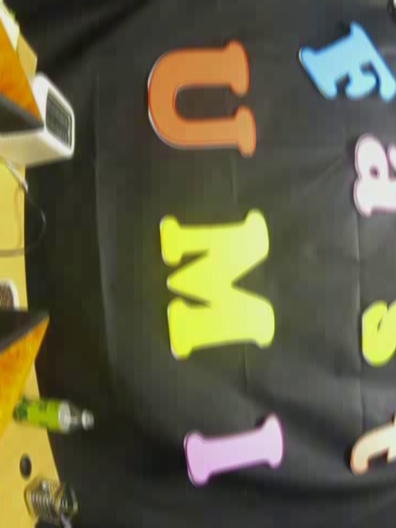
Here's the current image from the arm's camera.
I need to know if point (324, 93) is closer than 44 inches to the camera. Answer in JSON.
{"estimate": true}
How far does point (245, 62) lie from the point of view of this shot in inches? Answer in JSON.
{"estimate_in": 29.8}
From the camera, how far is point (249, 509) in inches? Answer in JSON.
{"estimate_in": 31.1}
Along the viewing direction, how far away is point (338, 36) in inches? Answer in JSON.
{"estimate_in": 30.0}
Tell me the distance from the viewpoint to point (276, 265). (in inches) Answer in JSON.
{"estimate_in": 32.2}
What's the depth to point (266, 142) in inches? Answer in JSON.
{"estimate_in": 30.9}
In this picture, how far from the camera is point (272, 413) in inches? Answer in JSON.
{"estimate_in": 33.3}
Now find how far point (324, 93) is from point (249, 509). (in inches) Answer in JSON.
{"estimate_in": 45.2}
